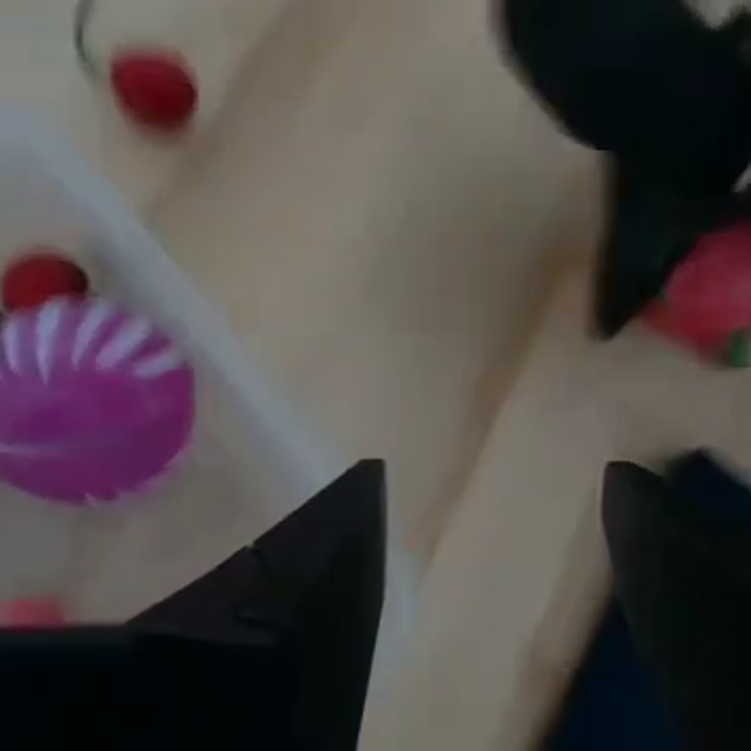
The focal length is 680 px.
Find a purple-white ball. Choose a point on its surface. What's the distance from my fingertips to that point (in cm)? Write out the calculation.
Where the fingertips would meet: at (497, 499), depth ~ 11.0 cm
Purple-white ball: at (84, 374), depth ~ 16.4 cm
Ahead = object depth - fingertip depth = 16.4 - 11.0 = 5.4 cm
Right of the fingertips ~ -9.6 cm
Down from the fingertips ~ -2.1 cm
Total distance = sqrt(ahead**2 + right**2 + down**2) = sqrt(5.4**2 + (-9.6)**2 + (-2.1)**2) = 11.2 cm
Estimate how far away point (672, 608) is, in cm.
8.1
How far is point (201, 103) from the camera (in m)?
0.235
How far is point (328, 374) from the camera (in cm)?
23.4
